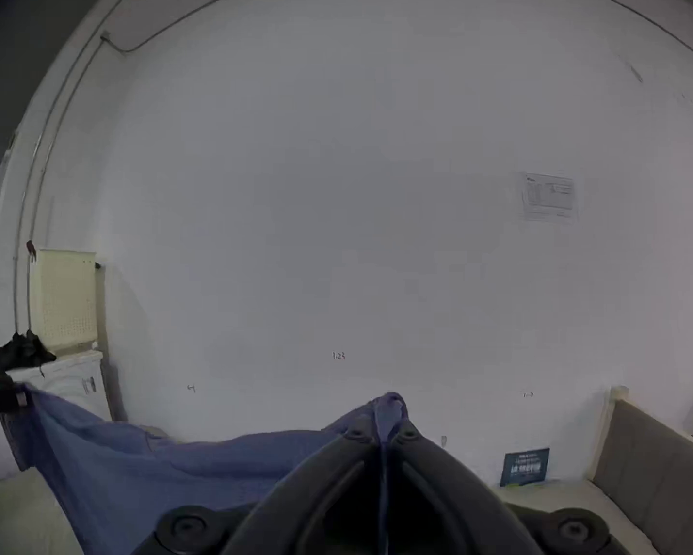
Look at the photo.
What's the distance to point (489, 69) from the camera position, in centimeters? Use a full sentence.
From the viewpoint of this photo, point (489, 69) is 75.0 centimeters away.
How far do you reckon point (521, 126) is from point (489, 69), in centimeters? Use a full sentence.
Taking depth into account, point (521, 126) and point (489, 69) are 27.8 centimeters apart.
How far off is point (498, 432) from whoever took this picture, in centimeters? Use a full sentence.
The z-distance from the camera to point (498, 432) is 69.7 centimeters.
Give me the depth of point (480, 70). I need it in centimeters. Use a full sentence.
The distance from the camera to point (480, 70) is 75.8 centimeters.
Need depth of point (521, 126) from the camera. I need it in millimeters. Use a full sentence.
From the viewpoint of this photo, point (521, 126) is 725 millimeters away.
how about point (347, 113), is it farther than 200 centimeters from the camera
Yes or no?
no
